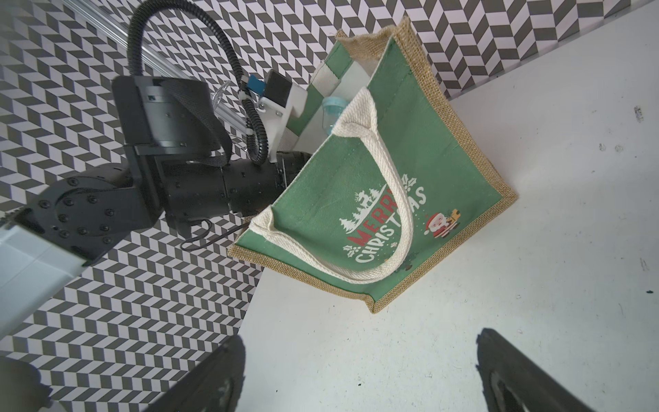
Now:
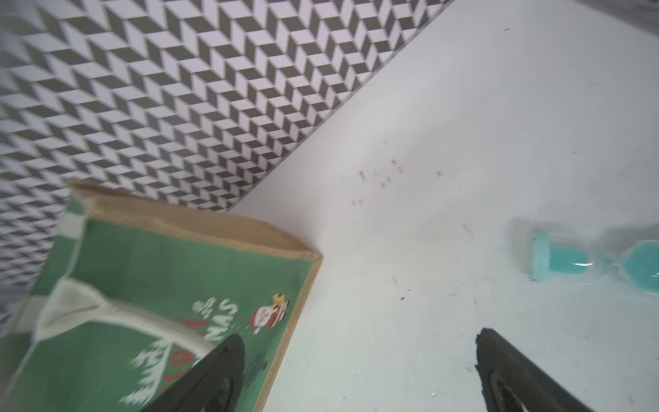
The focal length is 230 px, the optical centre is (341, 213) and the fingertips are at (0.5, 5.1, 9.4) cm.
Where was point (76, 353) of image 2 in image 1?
[338, 161]
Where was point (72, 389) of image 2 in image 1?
[326, 188]
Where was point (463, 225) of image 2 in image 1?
out of view
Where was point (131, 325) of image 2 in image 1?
[376, 161]
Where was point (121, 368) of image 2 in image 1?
[350, 194]
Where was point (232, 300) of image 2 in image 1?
[425, 191]
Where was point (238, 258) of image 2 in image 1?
[450, 151]
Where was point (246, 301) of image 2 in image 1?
[433, 200]
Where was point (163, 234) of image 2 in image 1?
[420, 89]
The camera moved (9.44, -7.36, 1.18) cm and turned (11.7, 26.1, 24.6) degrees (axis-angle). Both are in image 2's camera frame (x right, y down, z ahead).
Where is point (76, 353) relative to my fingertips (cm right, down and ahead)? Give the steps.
Same point in image 1: (338, 161)
Lens distortion: small
Without the rotation = (338, 161) rotated by (-11.7, -26.1, -24.6) degrees = (215, 235)
Parallax in x = 215 - 76 = 139 px
Pixels from centre = 215 - 341 = -126 px
Depth = (focal length * move right - pixels from centre * move ahead) / parallax = (230 * 9.44 - (-126) * 1.18) / 139 = (2171.2 - (-148.68)) / 139 = 2319.88 / 139 = 16.7 cm
Right of the camera ~ -19.4 cm
Down from the camera ~ 9.4 cm
From the fingertips = (right, down, depth) - fingertips = (-19.4, 9.4, 16.7) - (0.5, 5.1, 9.4) = (-19.9, 4.3, 7.3) cm
If I closed now, would that point be between the fingertips? no
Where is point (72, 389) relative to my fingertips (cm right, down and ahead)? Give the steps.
Same point in image 1: (326, 188)
Lens distortion: small
Without the rotation = (326, 188) rotated by (-11.7, -26.1, -24.6) degrees = (212, 269)
Parallax in x = 212 - 72 = 140 px
Pixels from centre = 212 - 341 = -129 px
Depth = (focal length * move right - pixels from centre * move ahead) / parallax = (230 * 9.44 - (-129) * 1.18) / 140 = (2171.2 - (-152.22)) / 140 = 2323.42 / 140 = 16.6 cm
Right of the camera ~ -19.6 cm
Down from the camera ~ 11.8 cm
From the fingertips = (right, down, depth) - fingertips = (-19.6, 11.8, 16.6) - (0.5, 5.1, 9.4) = (-20.1, 6.7, 7.2) cm
If I closed now, would that point be between the fingertips? no
